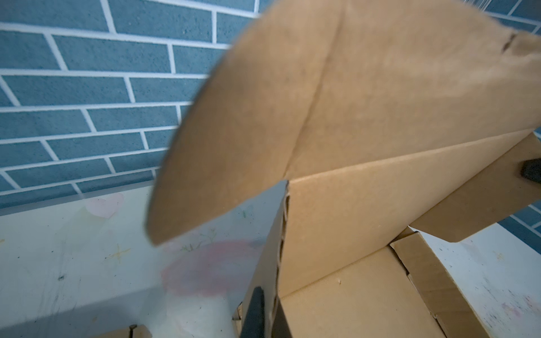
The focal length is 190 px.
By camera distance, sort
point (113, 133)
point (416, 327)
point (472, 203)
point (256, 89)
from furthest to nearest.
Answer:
point (113, 133), point (416, 327), point (472, 203), point (256, 89)

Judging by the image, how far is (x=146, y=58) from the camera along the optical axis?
0.265 meters

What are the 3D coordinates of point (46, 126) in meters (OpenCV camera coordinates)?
(-0.303, -0.078, 0.266)

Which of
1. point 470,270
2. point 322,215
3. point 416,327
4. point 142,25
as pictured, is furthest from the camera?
point 470,270

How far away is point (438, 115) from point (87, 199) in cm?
44.6

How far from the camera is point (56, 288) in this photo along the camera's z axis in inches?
9.26

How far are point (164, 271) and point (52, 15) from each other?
0.307 metres

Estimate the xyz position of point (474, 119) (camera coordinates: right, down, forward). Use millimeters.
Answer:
(99, -29, 89)

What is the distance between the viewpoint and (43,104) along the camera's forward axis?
250 mm

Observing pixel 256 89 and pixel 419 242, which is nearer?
pixel 256 89

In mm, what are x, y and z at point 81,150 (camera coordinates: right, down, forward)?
(-294, -52, 307)

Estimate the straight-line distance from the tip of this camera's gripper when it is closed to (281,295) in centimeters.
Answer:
14.8

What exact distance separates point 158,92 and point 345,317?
408 mm

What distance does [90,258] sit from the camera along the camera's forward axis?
0.869 ft

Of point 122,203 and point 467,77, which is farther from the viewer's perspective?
point 122,203

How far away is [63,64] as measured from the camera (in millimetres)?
234

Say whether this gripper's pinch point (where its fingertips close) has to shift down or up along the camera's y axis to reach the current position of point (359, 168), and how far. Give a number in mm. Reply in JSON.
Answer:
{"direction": "up", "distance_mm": 58}

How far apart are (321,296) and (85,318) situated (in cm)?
28.8

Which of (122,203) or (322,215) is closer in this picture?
(322,215)

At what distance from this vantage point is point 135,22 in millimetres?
238

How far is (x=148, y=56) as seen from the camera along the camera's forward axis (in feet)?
0.870

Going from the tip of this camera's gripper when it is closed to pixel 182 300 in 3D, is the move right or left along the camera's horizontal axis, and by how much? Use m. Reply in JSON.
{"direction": "left", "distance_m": 0.104}

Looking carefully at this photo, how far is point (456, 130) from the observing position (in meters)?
0.092

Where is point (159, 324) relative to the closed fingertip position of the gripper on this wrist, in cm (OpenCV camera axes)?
(-12.4, 10.6, 13.5)

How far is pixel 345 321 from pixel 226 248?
18.9 centimetres

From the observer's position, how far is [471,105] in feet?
0.255

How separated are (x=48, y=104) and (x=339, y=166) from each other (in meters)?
0.373
